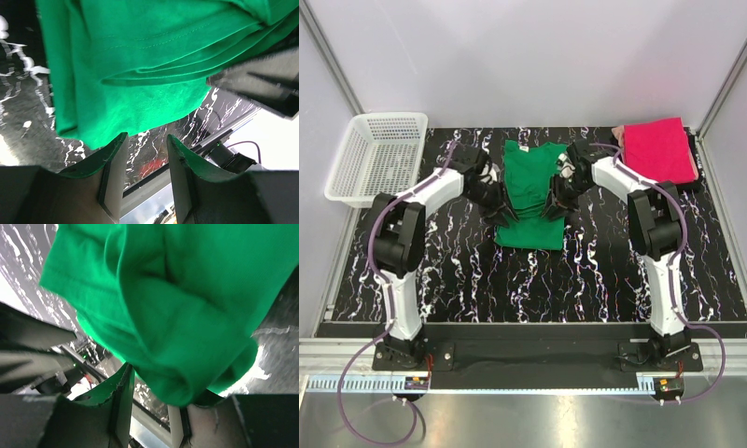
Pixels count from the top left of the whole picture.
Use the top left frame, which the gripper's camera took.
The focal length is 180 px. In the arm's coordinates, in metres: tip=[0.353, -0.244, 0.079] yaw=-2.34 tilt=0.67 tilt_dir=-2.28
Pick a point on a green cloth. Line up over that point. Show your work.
Green cloth: pixel (141, 56)
Where the gripper would land: (122, 110)
Offset right in the image ≈ 0.009 m
Offset up in the image ≈ 0.061 m
Image right, in the arm's axes = (cos(yaw), sin(yaw)) = (cos(-2.34), sin(-2.34)) = (-0.696, -0.718)
Image up, in the arm's axes = (-sin(yaw), cos(yaw)) = (0.718, -0.696)
Move = offset right × image right + offset up × image up = 0.009 × (-0.696, -0.718) + 0.061 × (0.718, -0.696) = (0.038, -0.049) m
Goal = tip + move = (0.353, -0.244) + (0.038, -0.049) = (0.391, -0.293) m
Distance to move = √(0.038² + (-0.049)²) = 0.062 m
Lined up before moving (within 0.02 m)? 0.062 ≥ 0.02, so no
